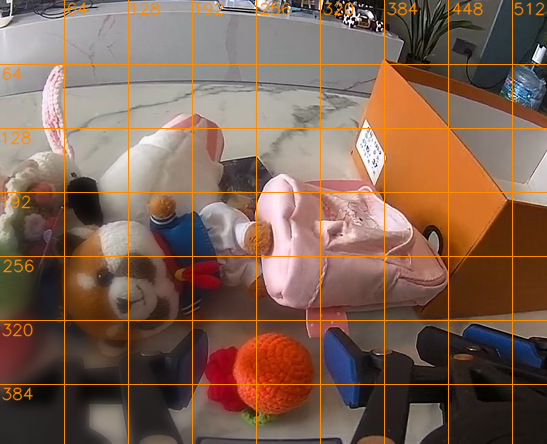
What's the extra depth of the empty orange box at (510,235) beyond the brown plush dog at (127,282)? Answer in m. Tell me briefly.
It's 0.026 m farther away.
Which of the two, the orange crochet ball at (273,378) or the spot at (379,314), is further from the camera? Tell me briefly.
the spot at (379,314)
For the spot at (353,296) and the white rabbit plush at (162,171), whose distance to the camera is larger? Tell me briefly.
That's the white rabbit plush at (162,171).
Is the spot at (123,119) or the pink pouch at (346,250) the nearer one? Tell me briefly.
It's the pink pouch at (346,250).
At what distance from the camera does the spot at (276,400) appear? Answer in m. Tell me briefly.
It's about 0.161 m away.
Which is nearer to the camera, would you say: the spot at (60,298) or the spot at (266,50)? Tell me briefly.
the spot at (60,298)
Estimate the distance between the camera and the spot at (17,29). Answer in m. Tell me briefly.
It's 1.034 m away.
